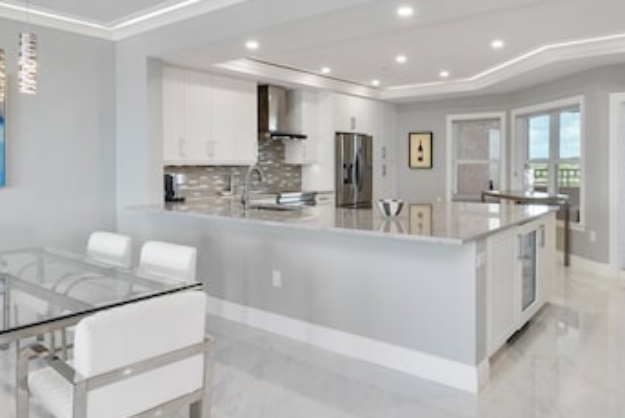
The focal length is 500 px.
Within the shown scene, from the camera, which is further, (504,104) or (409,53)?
(504,104)

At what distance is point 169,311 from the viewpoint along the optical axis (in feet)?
5.94

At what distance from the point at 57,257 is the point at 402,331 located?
82.0 inches

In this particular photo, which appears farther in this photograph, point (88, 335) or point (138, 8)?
point (138, 8)

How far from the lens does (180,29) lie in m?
4.00

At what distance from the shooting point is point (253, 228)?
384 cm

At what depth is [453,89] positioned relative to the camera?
6.76 m

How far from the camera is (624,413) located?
8.17 ft

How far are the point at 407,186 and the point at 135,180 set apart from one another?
191 inches

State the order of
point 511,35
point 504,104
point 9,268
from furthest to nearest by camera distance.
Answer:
point 504,104 > point 511,35 > point 9,268

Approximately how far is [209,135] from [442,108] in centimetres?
408

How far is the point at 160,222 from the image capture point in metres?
4.49

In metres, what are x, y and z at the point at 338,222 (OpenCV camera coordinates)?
(0.18, 0.08, 3.23)

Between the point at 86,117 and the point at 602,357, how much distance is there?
4.48m

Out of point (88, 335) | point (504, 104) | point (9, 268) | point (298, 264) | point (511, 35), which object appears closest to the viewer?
point (88, 335)

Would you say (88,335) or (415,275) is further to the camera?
(415,275)

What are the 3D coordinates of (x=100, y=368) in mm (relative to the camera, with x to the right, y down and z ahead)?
(-662, 496, 1678)

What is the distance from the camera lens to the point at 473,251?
9.02 ft

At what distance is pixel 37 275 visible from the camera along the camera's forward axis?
8.69ft

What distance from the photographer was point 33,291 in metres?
2.36

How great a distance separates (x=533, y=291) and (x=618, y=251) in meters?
2.16

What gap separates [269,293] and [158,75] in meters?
2.25

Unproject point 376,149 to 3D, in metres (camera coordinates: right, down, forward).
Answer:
(1.04, -0.94, 7.74)
